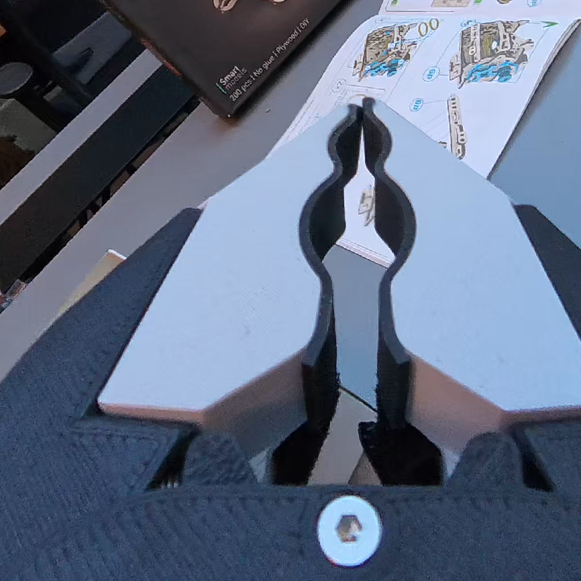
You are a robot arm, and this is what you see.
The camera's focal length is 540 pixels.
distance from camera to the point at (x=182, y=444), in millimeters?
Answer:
70 millimeters
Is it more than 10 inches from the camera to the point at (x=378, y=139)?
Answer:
no
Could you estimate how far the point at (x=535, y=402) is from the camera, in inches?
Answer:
2.6 inches
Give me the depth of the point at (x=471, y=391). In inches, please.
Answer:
2.7 inches
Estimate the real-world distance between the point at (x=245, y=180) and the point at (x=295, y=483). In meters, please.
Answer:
0.134 meters
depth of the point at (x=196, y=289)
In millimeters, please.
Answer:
85 millimeters
